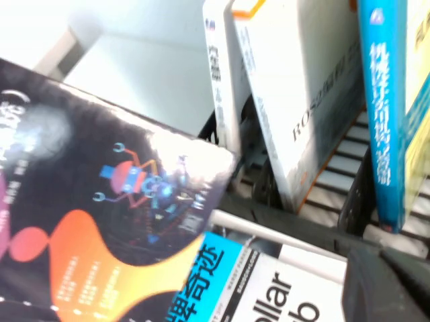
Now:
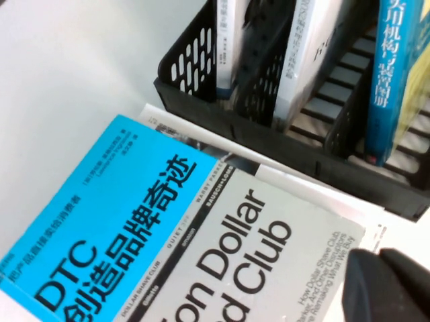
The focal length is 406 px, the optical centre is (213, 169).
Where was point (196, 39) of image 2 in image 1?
[212, 134]
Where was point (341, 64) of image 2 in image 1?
[347, 138]
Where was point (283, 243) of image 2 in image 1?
out of view
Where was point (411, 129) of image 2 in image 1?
[421, 194]
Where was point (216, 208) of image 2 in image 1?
[247, 294]
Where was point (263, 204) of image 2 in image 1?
[289, 287]
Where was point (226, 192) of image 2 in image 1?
[253, 277]
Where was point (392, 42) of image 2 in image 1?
[383, 134]
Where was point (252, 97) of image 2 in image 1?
[267, 183]
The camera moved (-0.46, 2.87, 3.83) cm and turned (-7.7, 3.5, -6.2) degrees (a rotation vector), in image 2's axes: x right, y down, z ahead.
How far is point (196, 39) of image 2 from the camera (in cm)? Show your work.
Match in image 1: (212, 134)
Lens distortion: small
Without the rotation = (212, 134) rotated by (7.7, -3.5, 6.2) degrees = (194, 77)
Shift in y = 77 - 39 = 38 px
Pixels from centre = 77 - 169 = -92 px
Depth = (focal length * move down - pixels from centre * move ahead) / shift = (406 * 2.87 - (-92) * 3.83) / 38 = (1165.22 - (-352.36)) / 38 = 1517.58 / 38 = 39.9 cm
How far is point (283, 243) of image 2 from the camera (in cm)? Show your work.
Match in image 1: out of view, so can't triangulate
Depth by eye ≈ 29.6 cm
